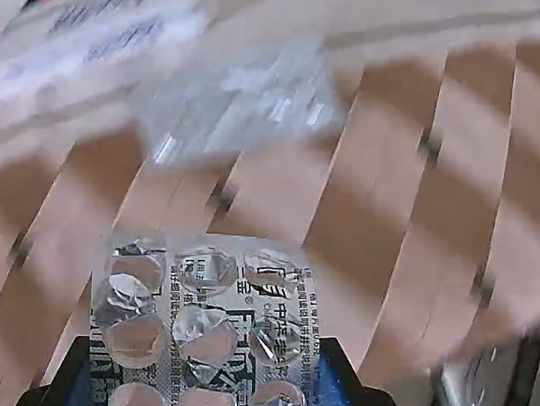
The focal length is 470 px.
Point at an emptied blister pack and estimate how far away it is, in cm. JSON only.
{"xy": [206, 334], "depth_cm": 10.5}
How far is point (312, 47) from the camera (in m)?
0.250
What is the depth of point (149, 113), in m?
0.255
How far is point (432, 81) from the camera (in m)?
0.232
